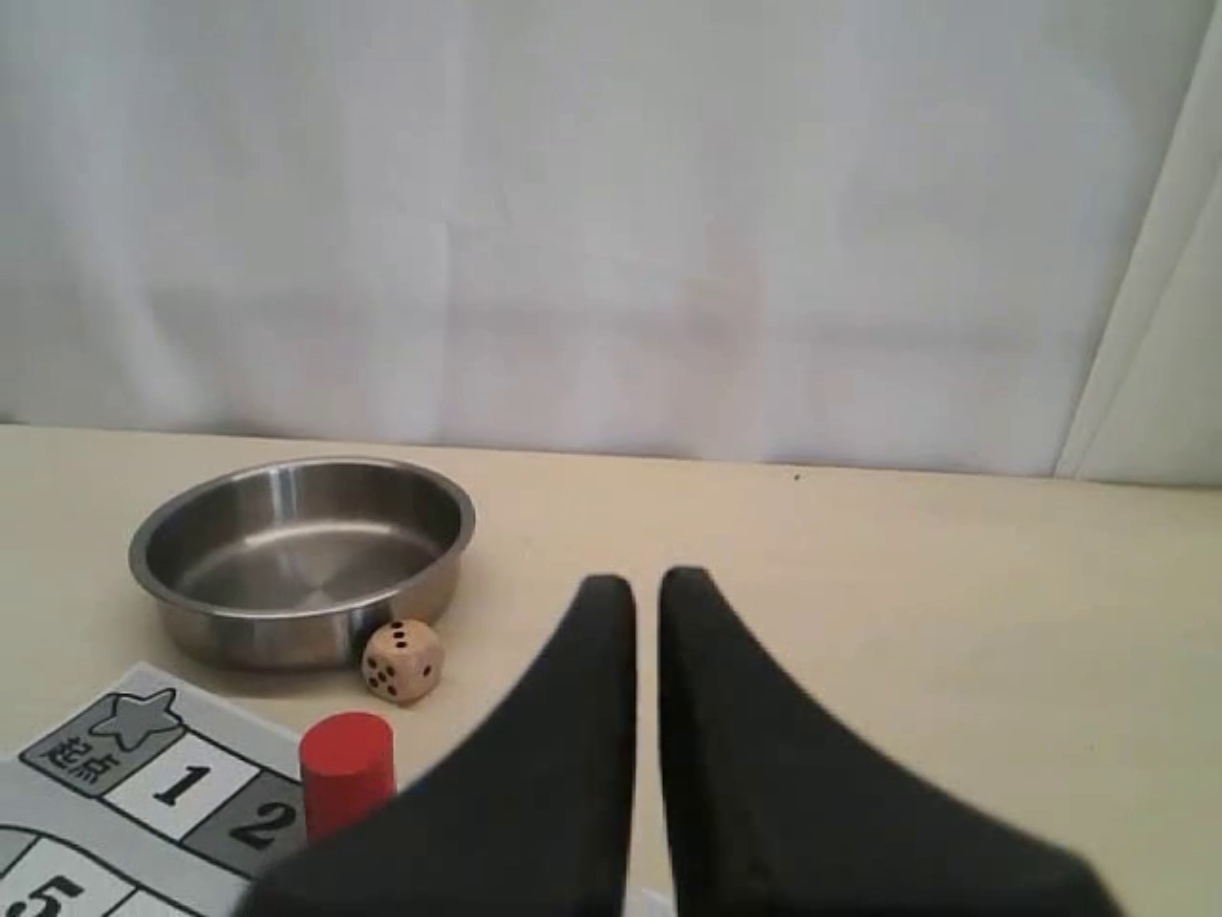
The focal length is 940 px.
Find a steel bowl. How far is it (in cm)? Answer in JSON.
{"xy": [273, 564], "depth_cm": 56.2}
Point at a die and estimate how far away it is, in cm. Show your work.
Position in the image: (405, 654)
Endpoints: (385, 697), (422, 624)
Apparent size = sqrt((422 - 385)^2 + (697 - 624)^2) = 82 px
Actual size ≈ 3.7 cm
Depth = focal length * actual size / apparent size = 940 * 3.7 / 82 = 42.4 cm
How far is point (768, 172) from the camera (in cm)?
63.8
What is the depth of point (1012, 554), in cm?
61.2
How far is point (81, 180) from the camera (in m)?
0.663
